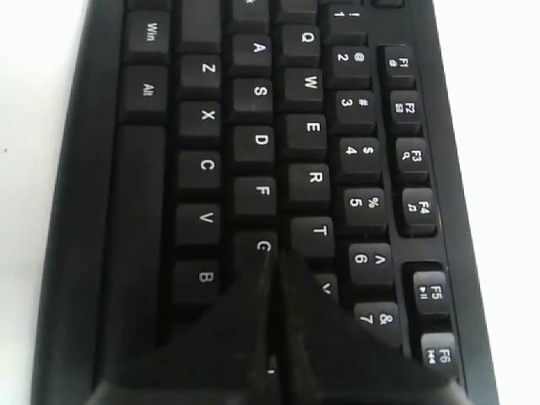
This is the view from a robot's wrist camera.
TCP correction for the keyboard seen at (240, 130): Left: 1 cm, up: 4 cm.
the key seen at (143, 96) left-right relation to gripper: Left.
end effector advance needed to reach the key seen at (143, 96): 5 cm.
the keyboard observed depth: 15 cm.
